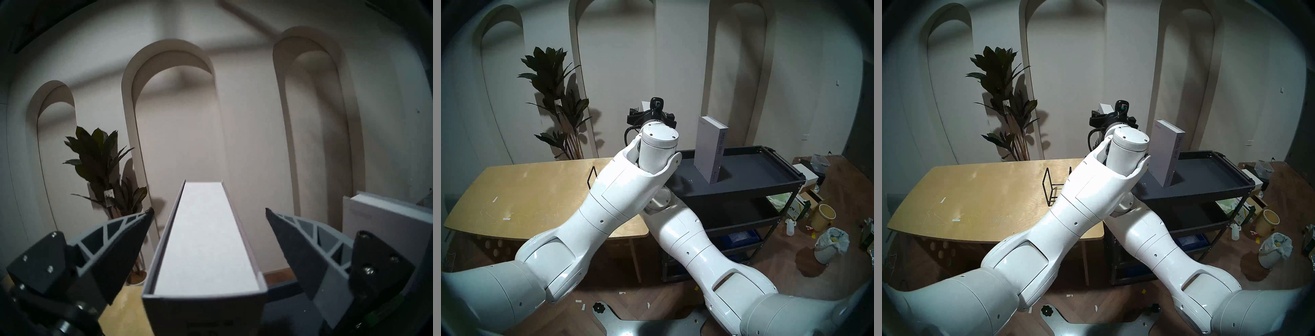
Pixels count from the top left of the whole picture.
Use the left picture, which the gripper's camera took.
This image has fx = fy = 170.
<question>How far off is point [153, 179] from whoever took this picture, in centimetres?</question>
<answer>156.1</answer>
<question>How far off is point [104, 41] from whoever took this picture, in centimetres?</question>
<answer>123.7</answer>
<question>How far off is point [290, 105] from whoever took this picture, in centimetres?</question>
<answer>149.7</answer>
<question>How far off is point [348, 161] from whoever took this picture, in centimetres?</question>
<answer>153.8</answer>
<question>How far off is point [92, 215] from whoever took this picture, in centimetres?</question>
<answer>158.1</answer>
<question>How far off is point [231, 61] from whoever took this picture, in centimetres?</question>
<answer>127.8</answer>
